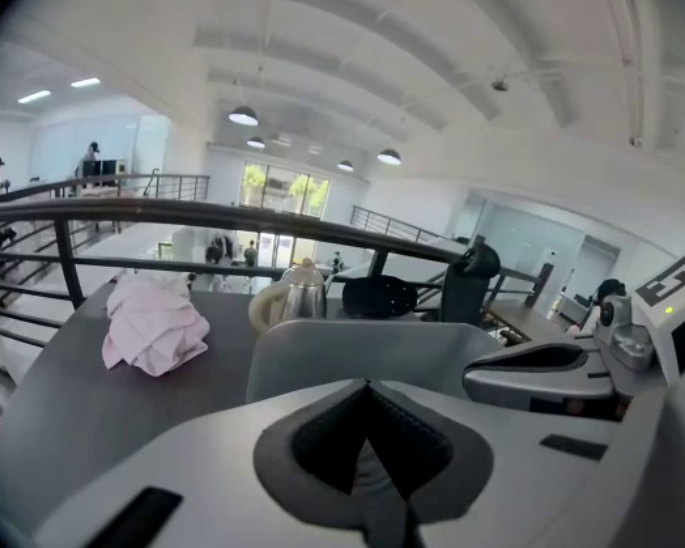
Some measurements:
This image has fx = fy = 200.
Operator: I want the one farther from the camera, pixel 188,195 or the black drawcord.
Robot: Black drawcord not found
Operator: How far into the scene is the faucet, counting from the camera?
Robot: Faucet not visible
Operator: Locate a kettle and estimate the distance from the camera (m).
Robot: 300,293, 0.45 m
